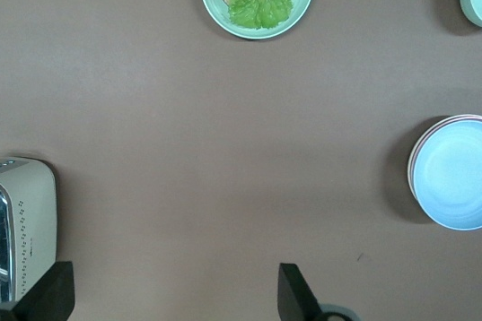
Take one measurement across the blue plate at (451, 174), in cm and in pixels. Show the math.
Actual size ≈ 19.8 cm
Edges: (444, 119), (444, 227)
Size in the image = 227 - 119 = 108 px
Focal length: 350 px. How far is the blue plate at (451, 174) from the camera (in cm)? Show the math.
Distance from the camera = focal length × actual size / size in the image = 350 × 19.8 / 108 = 64.2 cm
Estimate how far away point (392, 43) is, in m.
0.634
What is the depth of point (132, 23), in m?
0.627
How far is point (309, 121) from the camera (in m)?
0.651
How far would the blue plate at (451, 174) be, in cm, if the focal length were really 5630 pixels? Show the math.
Distance from the camera = focal length × actual size / size in the image = 5630 × 19.8 / 108 = 1032.2 cm
